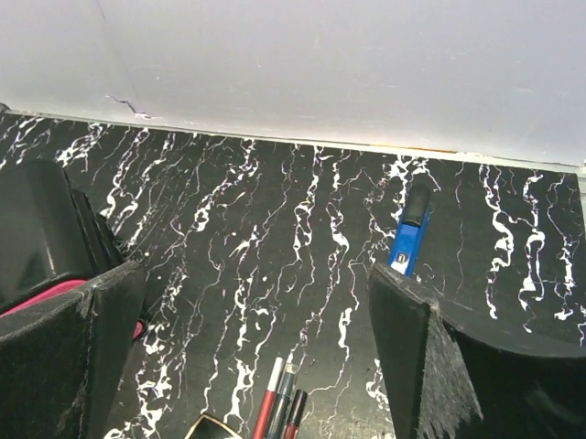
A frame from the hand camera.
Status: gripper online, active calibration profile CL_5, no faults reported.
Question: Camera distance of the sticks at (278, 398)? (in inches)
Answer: 18 inches.

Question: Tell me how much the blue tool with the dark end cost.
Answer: The photo can't show what the blue tool cost, so I can't tell.

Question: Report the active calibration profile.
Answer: CL_5

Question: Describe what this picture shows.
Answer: Two dark gripper fingers reach over a black surface with white marble-like veins, where there are a few pen-like sticks, a blue tool with a dark end, and a black and pink object at the left, with a pale wall behind.

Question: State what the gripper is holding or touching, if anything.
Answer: The gripper doesn't appear to be holding anything between its dark fingers.

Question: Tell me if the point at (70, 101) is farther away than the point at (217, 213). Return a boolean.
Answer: True

